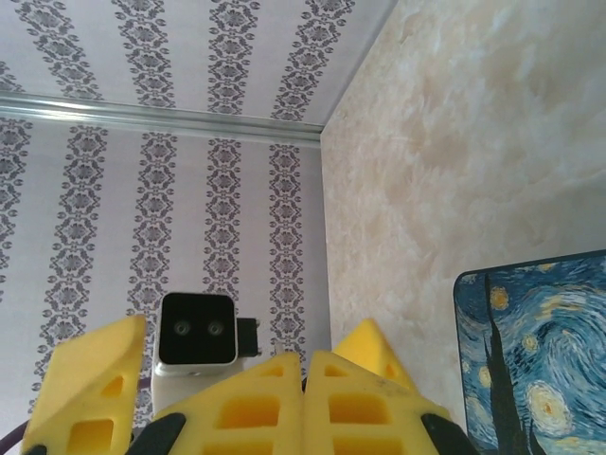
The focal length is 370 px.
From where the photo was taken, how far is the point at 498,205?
304 millimetres

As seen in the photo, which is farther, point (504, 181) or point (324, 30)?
point (324, 30)

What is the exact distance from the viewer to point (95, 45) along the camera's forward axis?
0.602 metres

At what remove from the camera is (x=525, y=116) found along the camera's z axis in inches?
10.99

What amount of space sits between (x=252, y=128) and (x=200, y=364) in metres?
0.692

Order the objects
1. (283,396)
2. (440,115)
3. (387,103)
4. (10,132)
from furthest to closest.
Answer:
(10,132) → (387,103) → (440,115) → (283,396)

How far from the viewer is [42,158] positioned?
71.1 centimetres

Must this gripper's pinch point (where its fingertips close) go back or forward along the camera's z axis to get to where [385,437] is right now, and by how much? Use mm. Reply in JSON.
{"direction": "back", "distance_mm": 35}

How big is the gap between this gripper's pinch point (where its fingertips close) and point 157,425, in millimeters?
41

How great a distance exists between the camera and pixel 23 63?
0.636 m

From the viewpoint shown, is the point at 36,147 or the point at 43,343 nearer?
the point at 43,343

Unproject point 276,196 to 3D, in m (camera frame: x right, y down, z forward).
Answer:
(-0.057, -0.076, 0.812)

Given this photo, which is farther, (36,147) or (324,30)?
(36,147)

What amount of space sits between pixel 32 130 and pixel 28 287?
30.9 cm

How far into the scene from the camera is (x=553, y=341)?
168mm

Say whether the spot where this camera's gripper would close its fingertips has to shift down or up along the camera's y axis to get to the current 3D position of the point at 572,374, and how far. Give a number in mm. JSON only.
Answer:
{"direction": "down", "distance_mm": 26}

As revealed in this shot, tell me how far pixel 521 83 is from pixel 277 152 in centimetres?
60.3

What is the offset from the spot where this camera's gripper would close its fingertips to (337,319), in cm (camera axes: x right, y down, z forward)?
(6.1, 12.3, 57.4)

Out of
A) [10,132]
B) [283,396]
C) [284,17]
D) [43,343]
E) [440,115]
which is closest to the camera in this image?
[283,396]

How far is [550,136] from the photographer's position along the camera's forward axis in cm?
25.8

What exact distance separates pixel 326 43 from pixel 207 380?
0.570m

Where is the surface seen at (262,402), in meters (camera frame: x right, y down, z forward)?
(-0.008, 0.033, 0.071)

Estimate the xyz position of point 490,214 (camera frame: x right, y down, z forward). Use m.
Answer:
(0.158, -0.014, 0.313)

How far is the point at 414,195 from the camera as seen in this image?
431 millimetres

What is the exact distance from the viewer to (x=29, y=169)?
0.701 meters

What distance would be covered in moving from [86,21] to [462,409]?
706 millimetres

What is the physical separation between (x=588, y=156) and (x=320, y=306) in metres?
0.587
